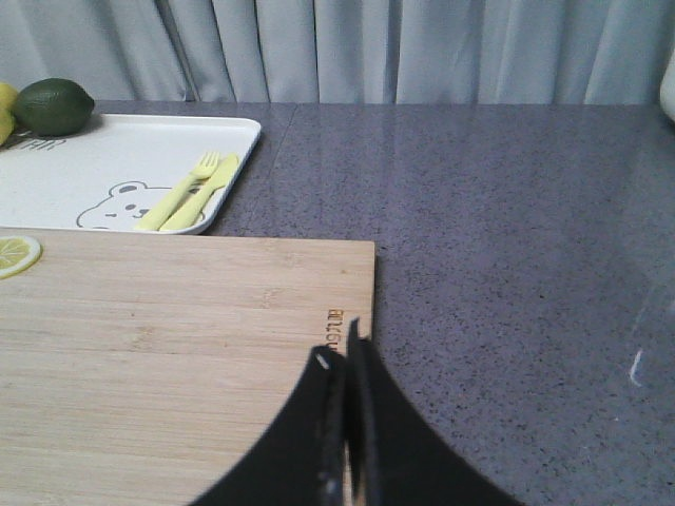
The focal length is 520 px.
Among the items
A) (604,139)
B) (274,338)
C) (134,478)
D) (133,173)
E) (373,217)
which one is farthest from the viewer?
(604,139)

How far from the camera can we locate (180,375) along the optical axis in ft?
0.991

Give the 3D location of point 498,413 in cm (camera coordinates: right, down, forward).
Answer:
(9.3, 9.8, 29.5)

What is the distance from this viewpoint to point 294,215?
0.481m

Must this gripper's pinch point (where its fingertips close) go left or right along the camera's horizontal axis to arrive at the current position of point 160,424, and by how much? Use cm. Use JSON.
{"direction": "left", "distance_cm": 9.4}

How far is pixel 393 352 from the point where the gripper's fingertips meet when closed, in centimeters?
22.5

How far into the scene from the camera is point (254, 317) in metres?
0.341

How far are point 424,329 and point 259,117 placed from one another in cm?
43.8

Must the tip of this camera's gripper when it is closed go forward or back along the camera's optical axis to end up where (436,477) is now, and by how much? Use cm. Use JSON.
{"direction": "back", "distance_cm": 5.0}

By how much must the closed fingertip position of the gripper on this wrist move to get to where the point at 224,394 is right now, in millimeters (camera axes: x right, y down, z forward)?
(-64, 54, 173)

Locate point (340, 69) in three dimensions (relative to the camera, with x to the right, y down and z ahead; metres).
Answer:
(0.008, -0.230, 0.699)

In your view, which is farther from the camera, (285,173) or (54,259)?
(285,173)

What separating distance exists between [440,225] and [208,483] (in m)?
0.294

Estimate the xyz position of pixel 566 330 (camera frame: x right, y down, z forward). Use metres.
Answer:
(0.156, 0.060, 0.350)

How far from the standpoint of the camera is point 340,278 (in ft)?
1.224

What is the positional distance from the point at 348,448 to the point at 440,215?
389mm

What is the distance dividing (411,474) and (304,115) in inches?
26.03

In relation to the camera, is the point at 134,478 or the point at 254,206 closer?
the point at 134,478

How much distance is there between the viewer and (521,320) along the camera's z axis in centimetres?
35.7

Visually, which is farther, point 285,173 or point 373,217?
point 285,173

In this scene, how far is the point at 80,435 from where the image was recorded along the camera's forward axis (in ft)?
0.888

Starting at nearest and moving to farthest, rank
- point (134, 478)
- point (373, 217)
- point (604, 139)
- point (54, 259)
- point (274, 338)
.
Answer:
point (134, 478)
point (274, 338)
point (54, 259)
point (373, 217)
point (604, 139)

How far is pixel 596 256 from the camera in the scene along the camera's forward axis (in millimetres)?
417

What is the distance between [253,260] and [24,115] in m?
0.401

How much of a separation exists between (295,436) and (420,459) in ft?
0.061

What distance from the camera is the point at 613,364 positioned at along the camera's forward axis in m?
0.324

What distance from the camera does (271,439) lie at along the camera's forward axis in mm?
77
